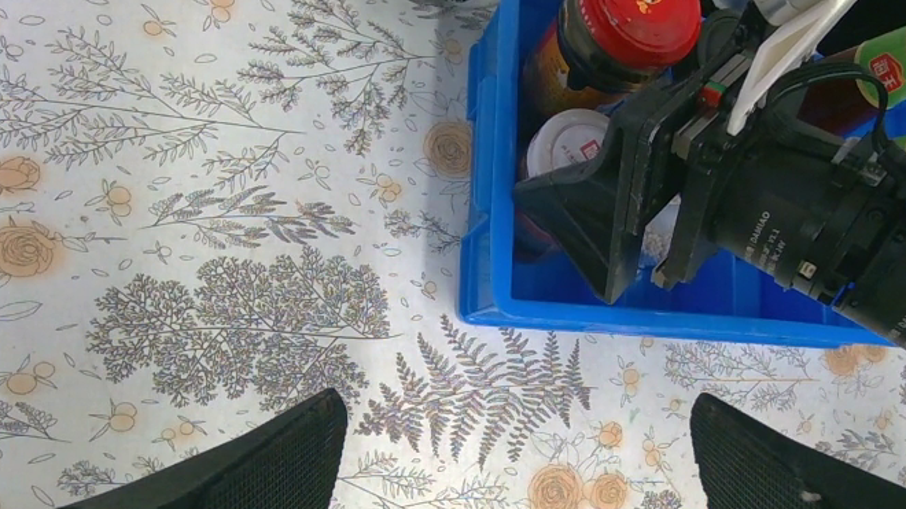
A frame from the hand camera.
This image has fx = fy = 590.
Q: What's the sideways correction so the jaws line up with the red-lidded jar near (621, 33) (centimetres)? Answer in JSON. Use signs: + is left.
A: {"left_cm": -4.5}
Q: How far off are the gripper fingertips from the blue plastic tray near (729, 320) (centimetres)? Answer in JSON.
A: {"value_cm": 23.7}
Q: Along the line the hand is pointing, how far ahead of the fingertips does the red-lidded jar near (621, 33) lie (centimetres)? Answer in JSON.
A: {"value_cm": 19.9}
